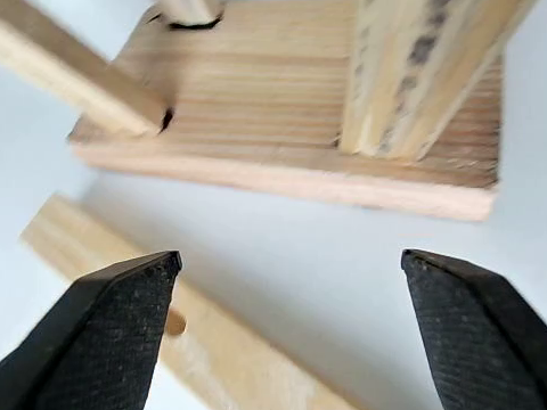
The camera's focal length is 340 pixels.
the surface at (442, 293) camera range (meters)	0.076
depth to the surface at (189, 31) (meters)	0.253
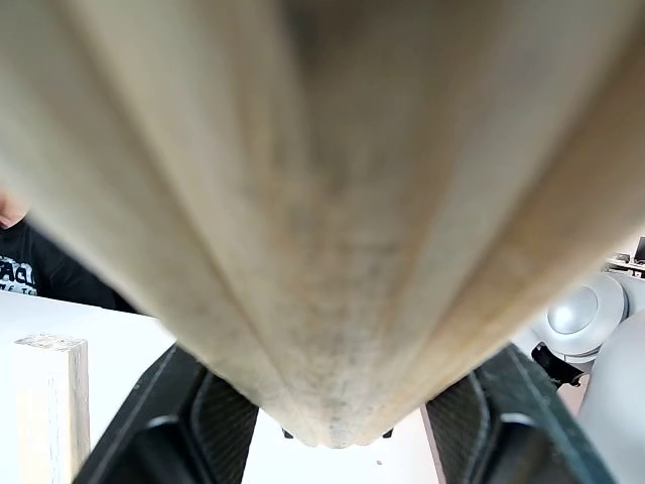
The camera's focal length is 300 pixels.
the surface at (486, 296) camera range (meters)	0.050
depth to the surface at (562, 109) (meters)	0.036
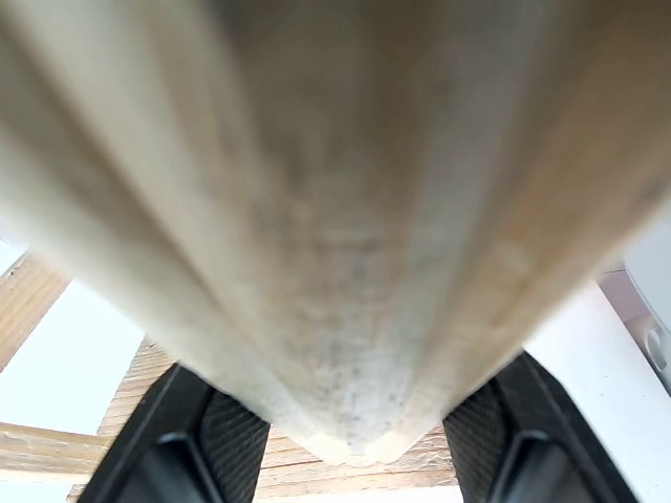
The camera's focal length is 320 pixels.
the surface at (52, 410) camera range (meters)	0.259
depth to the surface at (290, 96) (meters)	0.030
